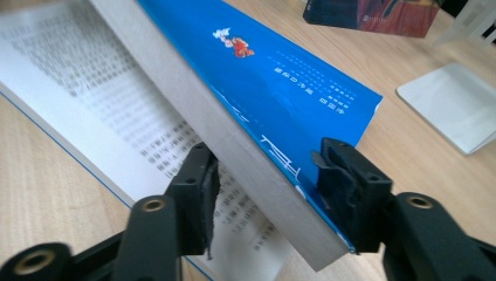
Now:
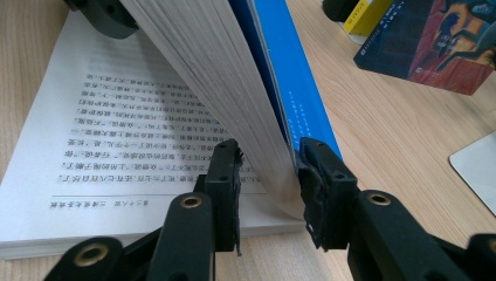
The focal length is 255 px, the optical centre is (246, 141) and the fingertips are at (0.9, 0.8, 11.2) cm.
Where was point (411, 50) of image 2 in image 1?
[353, 0]
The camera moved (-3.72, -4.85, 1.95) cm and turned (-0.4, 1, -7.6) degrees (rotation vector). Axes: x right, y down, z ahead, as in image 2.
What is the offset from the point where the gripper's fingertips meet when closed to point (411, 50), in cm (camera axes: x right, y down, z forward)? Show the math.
In image 1: (353, 0)
Lens distortion: small
Without the rotation = (353, 0) rotated by (0.4, -1, 7.6) degrees = (366, 14)
Shift in x = 366 - 411 = -45 px
Pixels from centre = 366 - 246 = 120 px
Depth = (focal length × move right - pixels from centre × move ahead) / shift = (255 × (-3.72) - 120 × 1.95) / (-45) = (-948.6 - 234) / (-45) = -1182.6 / (-45) = 26.3 cm
Right of the camera ≈ 17.2 cm
Down from the camera ≈ -9.4 cm
From the fingertips = (right, down, depth) - fingertips = (17.2, -9.4, 26.3) - (0.9, 0.8, 11.2) = (16.3, -10.2, 15.1) cm
Would closing now pinch that exact spot? no
